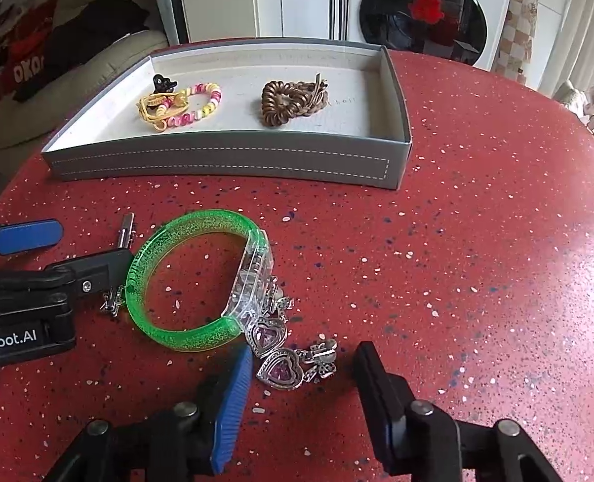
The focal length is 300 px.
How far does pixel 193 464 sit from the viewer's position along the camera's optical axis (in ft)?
0.181

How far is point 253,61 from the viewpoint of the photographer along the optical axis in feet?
1.015

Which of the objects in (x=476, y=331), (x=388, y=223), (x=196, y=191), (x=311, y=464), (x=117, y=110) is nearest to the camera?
(x=311, y=464)

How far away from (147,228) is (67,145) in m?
0.157

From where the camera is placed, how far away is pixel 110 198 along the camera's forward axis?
19.0cm

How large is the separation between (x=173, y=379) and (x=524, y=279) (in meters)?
0.195

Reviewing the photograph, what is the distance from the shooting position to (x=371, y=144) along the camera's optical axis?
0.156 m

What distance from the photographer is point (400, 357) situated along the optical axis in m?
0.120

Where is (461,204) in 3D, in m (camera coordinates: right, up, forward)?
(0.106, 0.026, 0.175)

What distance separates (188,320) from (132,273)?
38 mm

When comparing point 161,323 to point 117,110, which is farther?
point 117,110

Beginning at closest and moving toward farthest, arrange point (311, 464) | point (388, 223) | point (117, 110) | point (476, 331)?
point (311, 464), point (476, 331), point (388, 223), point (117, 110)

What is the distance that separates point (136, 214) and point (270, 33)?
1066 millimetres

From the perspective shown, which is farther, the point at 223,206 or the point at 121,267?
the point at 223,206

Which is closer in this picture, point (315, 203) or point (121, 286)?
point (121, 286)

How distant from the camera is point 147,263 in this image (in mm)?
146

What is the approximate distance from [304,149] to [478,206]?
0.118m

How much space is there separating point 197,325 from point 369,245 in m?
0.095

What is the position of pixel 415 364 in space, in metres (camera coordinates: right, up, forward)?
(0.052, -0.053, 0.118)

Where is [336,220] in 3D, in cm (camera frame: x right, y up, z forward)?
(2.2, 1.1, 16.7)

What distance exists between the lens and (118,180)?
202 mm

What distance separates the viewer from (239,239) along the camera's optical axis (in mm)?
162

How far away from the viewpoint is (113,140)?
0.566ft
